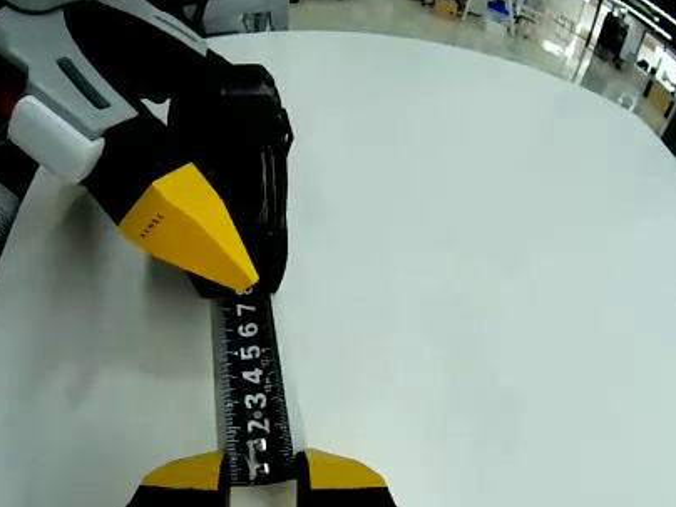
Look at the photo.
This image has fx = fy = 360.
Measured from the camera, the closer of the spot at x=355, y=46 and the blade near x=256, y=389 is the blade near x=256, y=389.
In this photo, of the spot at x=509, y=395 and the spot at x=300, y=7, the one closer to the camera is the spot at x=509, y=395.
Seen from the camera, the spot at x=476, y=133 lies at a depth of 28.4 centimeters.
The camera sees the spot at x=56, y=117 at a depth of 7.5 centimeters.
